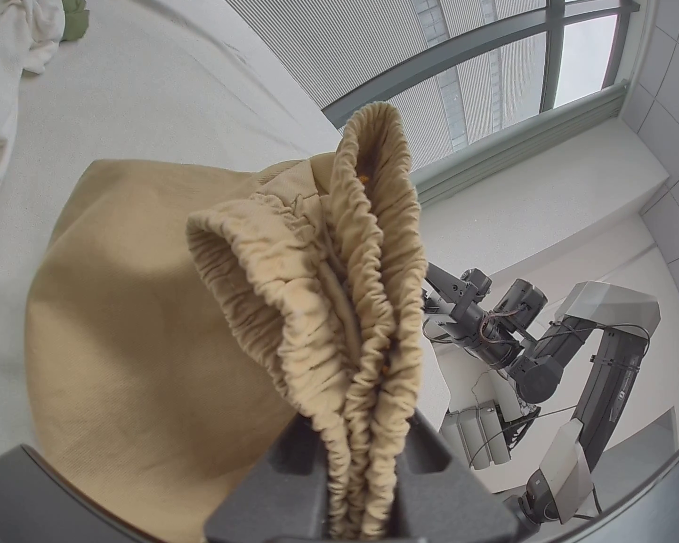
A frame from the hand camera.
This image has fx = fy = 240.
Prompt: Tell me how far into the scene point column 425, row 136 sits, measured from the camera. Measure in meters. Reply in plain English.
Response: The estimated depth of point column 425, row 136 from the camera is 1.444 m.

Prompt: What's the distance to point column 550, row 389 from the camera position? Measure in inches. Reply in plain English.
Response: Point column 550, row 389 is at a depth of 9.2 in.

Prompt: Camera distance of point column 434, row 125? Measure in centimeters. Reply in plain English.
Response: Point column 434, row 125 lies at roughly 137.1 cm from the camera.

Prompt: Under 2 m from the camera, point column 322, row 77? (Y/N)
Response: Y.

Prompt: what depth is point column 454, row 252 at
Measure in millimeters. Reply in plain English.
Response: Looking through the camera, point column 454, row 252 is about 1801 mm away.

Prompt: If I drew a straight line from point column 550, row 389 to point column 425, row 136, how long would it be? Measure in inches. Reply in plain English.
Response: In the real scene, point column 550, row 389 and point column 425, row 136 are separated by 64.9 in, point to point.

